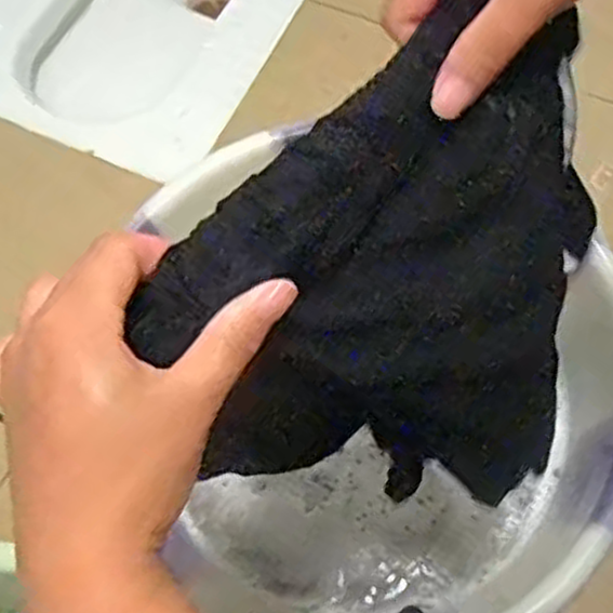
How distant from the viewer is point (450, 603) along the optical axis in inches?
26.68

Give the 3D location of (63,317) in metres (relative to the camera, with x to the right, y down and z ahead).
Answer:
(-0.073, 0.004, 0.260)

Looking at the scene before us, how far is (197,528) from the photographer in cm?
73.3

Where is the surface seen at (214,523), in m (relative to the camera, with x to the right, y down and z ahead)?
(-0.079, 0.193, 0.734)

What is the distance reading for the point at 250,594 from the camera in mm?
710

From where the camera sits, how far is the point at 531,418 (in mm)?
411

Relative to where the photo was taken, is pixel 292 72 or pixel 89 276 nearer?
pixel 89 276

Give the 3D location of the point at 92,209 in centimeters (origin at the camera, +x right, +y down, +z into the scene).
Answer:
(-24.1, -11.0, 97.5)

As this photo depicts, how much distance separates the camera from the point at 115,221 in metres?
0.98

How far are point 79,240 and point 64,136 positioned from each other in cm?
11.9

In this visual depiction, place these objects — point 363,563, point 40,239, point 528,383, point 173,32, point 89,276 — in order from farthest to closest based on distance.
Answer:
point 173,32, point 40,239, point 363,563, point 528,383, point 89,276

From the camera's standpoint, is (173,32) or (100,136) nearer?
(100,136)

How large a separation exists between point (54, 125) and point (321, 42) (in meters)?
0.33

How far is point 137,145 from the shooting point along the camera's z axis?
963mm

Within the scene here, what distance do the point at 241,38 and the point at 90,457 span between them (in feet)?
2.77

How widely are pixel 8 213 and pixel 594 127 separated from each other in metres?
0.66

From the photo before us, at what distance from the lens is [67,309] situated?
0.26m

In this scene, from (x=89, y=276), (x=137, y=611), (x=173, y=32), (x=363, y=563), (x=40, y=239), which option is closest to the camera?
(x=137, y=611)

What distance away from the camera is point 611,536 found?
580mm

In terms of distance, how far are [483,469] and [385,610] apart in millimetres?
325

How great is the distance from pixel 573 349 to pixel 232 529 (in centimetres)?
35.9

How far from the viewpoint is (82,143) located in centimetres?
96.9
